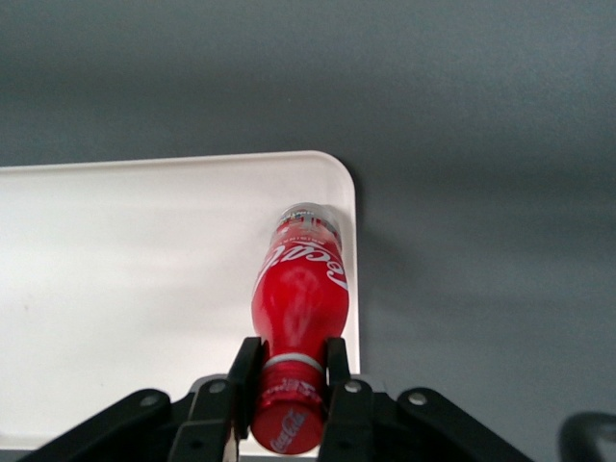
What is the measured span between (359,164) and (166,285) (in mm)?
199

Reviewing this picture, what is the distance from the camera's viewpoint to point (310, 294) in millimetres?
172

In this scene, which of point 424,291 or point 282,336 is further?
point 424,291

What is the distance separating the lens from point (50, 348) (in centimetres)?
34.9

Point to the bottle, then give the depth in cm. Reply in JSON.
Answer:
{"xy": [299, 299], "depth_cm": 16.8}

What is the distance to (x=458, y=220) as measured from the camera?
0.30m

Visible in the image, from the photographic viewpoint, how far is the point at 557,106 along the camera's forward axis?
0.28 metres

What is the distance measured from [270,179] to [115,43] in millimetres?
171

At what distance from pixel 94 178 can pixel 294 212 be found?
185mm

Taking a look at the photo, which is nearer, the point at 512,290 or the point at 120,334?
the point at 512,290

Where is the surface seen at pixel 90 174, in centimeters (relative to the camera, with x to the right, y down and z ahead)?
(-19.3, -4.9, 32.0)

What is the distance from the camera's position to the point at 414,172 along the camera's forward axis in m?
0.30

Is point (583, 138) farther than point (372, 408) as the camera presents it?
Yes

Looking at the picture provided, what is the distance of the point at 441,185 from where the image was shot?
0.30m

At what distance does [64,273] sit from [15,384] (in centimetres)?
12.9

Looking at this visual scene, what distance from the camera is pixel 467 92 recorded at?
285 mm

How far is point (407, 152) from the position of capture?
0.29m

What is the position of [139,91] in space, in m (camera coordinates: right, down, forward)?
(-0.145, -0.116, 0.307)
